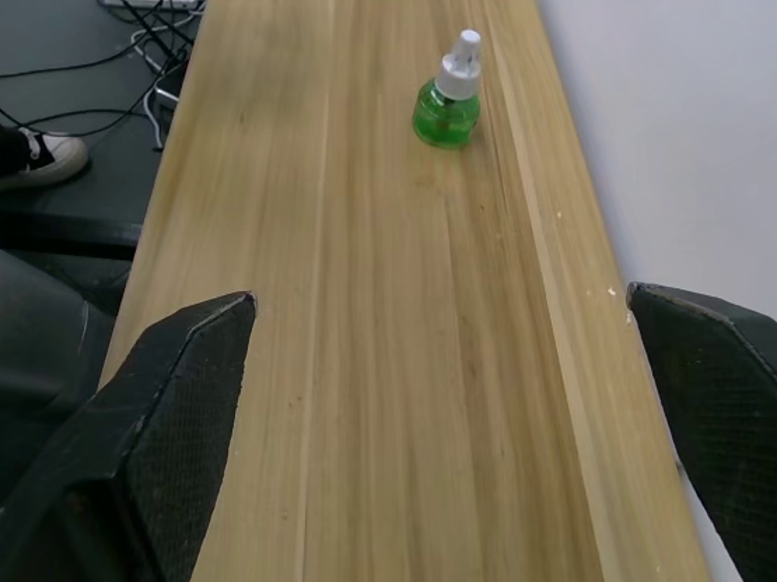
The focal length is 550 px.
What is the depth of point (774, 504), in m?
0.07
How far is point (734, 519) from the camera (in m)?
0.07
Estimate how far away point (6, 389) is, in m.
0.36
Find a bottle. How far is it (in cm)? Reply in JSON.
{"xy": [447, 109], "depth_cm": 37.0}
